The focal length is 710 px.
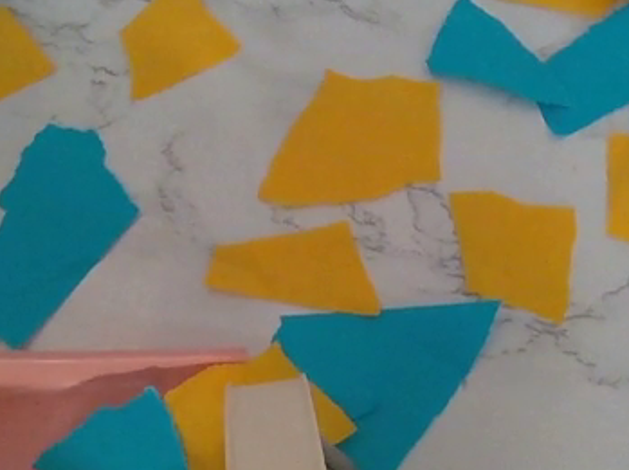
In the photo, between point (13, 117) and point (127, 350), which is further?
point (13, 117)

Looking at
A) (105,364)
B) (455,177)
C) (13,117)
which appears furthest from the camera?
(13,117)

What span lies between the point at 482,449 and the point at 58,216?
190mm

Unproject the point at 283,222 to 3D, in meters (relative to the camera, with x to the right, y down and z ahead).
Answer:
(-0.012, -0.005, 0.285)

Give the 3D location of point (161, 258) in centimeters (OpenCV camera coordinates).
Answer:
(-6.1, 1.0, 28.2)

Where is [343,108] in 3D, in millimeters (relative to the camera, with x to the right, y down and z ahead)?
(12, -53, 305)

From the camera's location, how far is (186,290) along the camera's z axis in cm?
27.5

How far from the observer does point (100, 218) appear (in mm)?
291

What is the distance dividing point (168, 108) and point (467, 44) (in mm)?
132

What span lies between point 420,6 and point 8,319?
0.221 meters

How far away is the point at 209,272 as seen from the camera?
27.8cm

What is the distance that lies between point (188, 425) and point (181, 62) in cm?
16.5

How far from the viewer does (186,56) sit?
32.2 cm

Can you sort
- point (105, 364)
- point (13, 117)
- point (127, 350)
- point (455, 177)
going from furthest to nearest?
1. point (13, 117)
2. point (455, 177)
3. point (127, 350)
4. point (105, 364)

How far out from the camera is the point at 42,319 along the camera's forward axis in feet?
0.899

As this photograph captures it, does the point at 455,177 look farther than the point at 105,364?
Yes

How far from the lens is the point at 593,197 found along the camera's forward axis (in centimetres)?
28.0

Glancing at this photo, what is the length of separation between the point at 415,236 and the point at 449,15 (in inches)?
4.23

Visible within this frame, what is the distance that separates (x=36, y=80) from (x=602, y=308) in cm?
25.8

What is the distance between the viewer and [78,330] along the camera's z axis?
10.68 inches

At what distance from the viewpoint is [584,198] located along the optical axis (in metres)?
0.280

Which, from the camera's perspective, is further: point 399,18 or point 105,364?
point 399,18

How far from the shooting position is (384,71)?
0.311 meters
